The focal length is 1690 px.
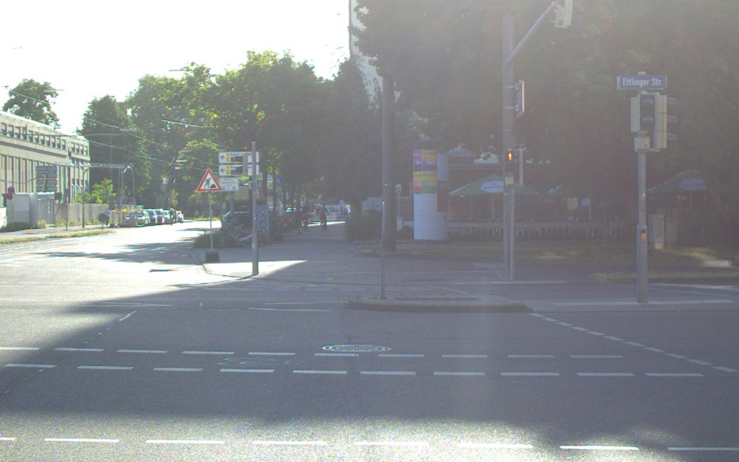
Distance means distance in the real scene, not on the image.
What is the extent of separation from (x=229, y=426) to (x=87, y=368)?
4358 millimetres

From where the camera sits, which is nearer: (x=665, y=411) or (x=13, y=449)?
(x=13, y=449)

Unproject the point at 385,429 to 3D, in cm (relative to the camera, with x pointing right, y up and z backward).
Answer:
(11, -143, -1223)

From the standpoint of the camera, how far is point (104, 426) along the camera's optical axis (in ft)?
40.5

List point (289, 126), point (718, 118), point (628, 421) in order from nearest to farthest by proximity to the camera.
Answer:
1. point (628, 421)
2. point (718, 118)
3. point (289, 126)

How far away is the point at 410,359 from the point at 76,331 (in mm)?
4926

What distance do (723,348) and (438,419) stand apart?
23.5ft

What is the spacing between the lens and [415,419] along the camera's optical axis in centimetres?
1293

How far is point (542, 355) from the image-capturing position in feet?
60.2

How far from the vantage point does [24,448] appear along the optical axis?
11.1 metres

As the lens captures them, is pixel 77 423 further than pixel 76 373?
No

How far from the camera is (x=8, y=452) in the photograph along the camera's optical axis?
10842 millimetres

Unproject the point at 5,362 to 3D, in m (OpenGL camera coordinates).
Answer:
(-3.64, -1.31, -16.89)

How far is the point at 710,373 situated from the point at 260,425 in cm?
588

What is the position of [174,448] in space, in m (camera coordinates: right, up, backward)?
(-1.29, -1.43, -11.16)

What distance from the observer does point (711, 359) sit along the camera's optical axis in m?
18.1

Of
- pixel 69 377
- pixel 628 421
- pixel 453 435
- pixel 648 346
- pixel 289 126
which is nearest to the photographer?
pixel 453 435

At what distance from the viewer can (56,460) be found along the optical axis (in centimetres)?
1065

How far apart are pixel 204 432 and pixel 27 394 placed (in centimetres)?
279

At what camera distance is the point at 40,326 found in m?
21.4

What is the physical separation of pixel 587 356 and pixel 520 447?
22.8 feet

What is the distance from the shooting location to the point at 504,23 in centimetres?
4445

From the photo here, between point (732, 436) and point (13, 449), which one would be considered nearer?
point (13, 449)
